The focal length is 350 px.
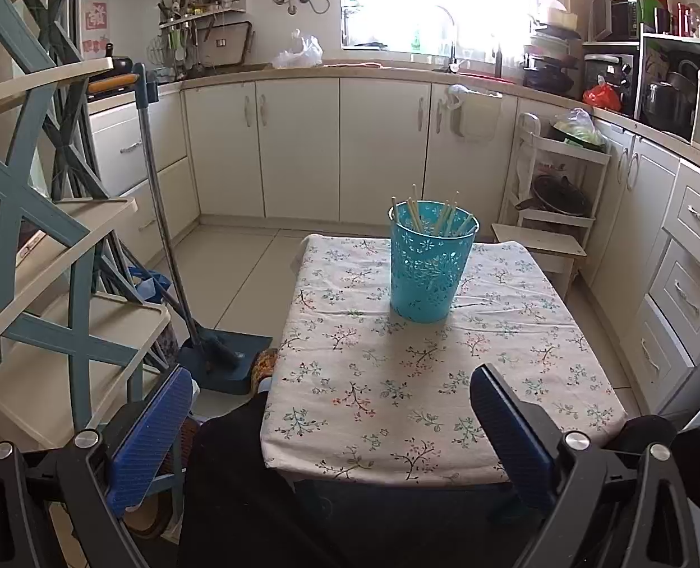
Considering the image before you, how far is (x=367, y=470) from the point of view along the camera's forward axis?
0.338 meters

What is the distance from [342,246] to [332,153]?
85.5cm

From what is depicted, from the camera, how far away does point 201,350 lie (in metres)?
0.837

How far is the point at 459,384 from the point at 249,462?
0.932 feet

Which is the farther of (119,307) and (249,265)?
(249,265)

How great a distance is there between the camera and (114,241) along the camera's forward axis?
1.693 feet

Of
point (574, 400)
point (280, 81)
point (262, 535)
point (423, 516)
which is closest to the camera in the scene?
point (262, 535)

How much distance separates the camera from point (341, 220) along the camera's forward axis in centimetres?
161.8

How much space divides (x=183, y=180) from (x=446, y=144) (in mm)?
1228

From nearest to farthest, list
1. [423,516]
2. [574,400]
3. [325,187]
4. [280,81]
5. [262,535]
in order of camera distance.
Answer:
[262,535]
[574,400]
[423,516]
[280,81]
[325,187]

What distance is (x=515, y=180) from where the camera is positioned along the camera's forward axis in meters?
1.339

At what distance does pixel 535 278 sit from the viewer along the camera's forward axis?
644mm

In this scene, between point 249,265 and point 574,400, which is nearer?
point 574,400

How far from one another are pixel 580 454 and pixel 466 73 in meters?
1.939

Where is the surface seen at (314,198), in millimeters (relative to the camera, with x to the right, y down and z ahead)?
(-161, -401, 1568)

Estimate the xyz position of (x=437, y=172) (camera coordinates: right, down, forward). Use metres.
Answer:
(0.382, -0.477, 1.408)

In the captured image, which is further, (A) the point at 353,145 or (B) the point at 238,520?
(A) the point at 353,145

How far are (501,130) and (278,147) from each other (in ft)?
3.214

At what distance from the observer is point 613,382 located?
2.967ft

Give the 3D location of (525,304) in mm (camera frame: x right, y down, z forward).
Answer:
(324, 40, 579)

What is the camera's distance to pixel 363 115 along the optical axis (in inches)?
51.44

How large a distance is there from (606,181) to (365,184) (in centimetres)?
105.9

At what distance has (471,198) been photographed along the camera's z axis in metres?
1.446
